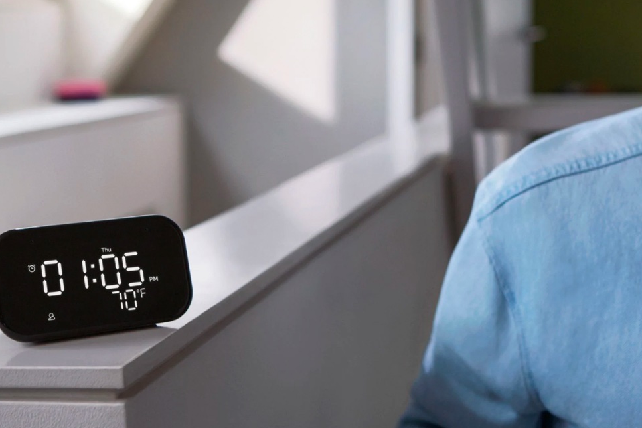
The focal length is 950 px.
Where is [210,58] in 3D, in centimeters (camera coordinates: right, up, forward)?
(-38, 54, 328)

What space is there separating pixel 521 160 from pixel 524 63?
266cm

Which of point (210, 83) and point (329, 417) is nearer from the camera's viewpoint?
point (329, 417)

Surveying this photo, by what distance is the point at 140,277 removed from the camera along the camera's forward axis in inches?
28.1

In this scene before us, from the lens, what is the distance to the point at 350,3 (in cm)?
313

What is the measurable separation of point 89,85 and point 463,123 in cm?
156

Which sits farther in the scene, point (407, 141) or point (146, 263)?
point (407, 141)

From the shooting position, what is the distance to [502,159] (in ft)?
11.0

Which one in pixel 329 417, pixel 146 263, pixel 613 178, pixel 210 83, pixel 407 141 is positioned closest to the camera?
pixel 146 263

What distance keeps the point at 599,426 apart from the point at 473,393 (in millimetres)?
120

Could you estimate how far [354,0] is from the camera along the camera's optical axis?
10.3ft

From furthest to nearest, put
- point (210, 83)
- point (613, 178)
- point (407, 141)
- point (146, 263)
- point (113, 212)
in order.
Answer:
point (210, 83) > point (113, 212) > point (407, 141) > point (613, 178) > point (146, 263)

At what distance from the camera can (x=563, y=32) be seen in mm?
5542

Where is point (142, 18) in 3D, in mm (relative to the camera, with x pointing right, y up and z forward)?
(-586, 641, 3118)

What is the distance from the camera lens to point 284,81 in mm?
3230

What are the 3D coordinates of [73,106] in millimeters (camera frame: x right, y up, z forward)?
(-762, 331, 2935)

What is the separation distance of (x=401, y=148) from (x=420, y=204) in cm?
27

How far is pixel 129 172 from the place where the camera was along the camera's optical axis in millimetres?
2873

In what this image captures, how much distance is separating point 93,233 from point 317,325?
1.61 ft

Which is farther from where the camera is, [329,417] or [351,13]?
[351,13]

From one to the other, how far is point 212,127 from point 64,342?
8.71ft

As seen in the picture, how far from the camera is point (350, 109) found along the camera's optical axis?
10.5 feet

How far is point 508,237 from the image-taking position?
35.7 inches
